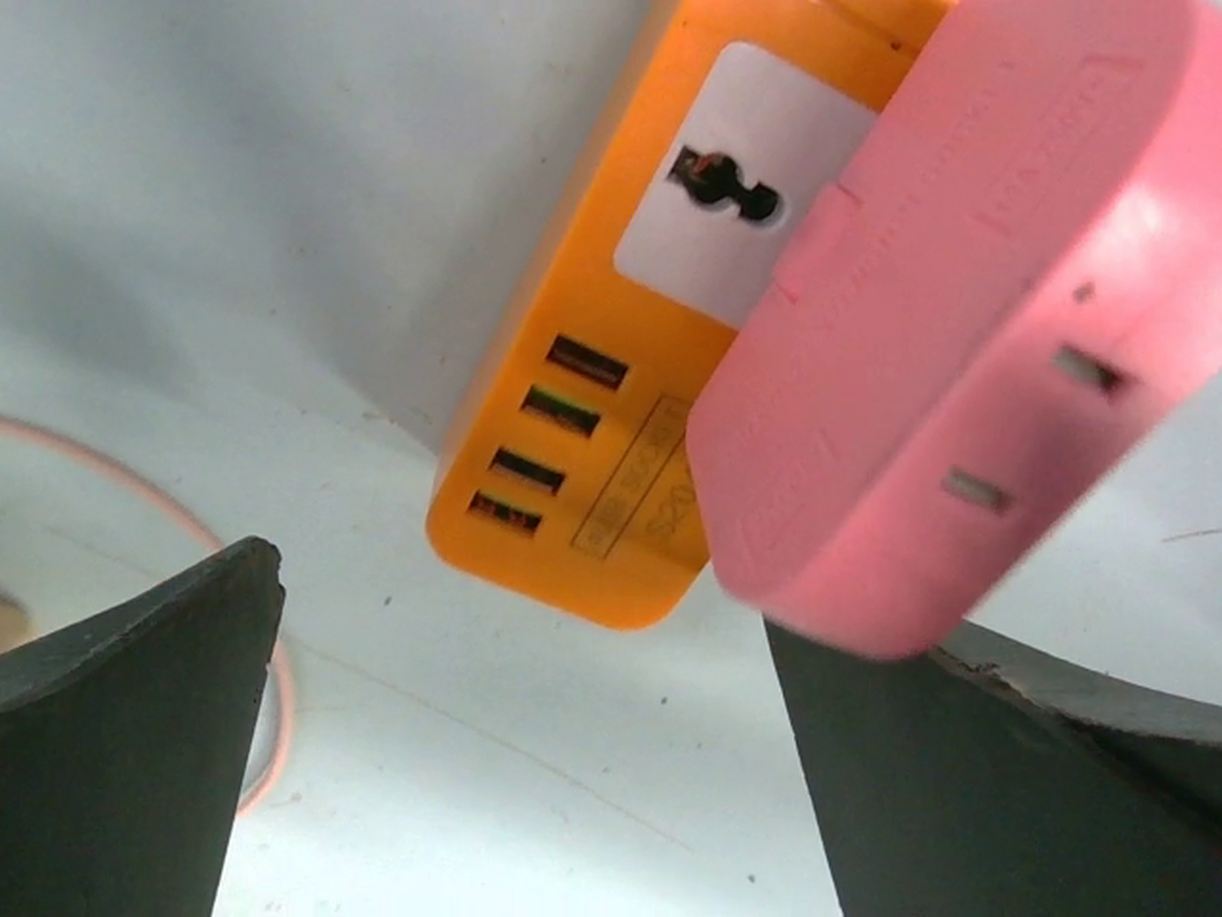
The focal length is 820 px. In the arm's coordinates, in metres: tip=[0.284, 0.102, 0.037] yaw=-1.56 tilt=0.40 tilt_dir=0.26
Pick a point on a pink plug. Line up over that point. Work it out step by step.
Pink plug: at (1058, 239)
Where the gripper would land: (519, 556)
Error right in the image ≈ 0.048 m
Error up in the image ≈ 0.071 m
Image right, in the arm's axes = (cos(yaw), sin(yaw)) = (cos(-1.56), sin(-1.56)) = (0.011, -1.000)
Image up, in the arm's axes = (-sin(yaw), cos(yaw)) = (1.000, 0.011)
Move = error right × image right + error up × image up = 0.048 × (0.011, -1.000) + 0.071 × (1.000, 0.011) = (0.072, -0.047) m
New position = tip + move = (0.284, 0.102) + (0.072, -0.047) = (0.356, 0.055) m
Length of the move = √(0.072² + (-0.047)²) = 0.086 m
Lined up before the move (within 0.02 m)? 0.086 ≥ 0.02, so no
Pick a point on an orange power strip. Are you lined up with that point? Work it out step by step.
Orange power strip: at (760, 81)
Where the gripper would land: (519, 556)
Error right in the image ≈ 0.032 m
Error up in the image ≈ 0.080 m
Image right, in the arm's axes = (cos(yaw), sin(yaw)) = (cos(-1.56), sin(-1.56)) = (0.011, -1.000)
Image up, in the arm's axes = (-sin(yaw), cos(yaw)) = (1.000, 0.011)
Move = error right × image right + error up × image up = 0.032 × (0.011, -1.000) + 0.080 × (1.000, 0.011) = (0.080, -0.031) m
New position = tip + move = (0.284, 0.102) + (0.080, -0.031) = (0.364, 0.071) m
Length of the move = √(0.080² + (-0.031)²) = 0.086 m
Lined up (within 0.02 m)? 0.086 ≥ 0.02, so no
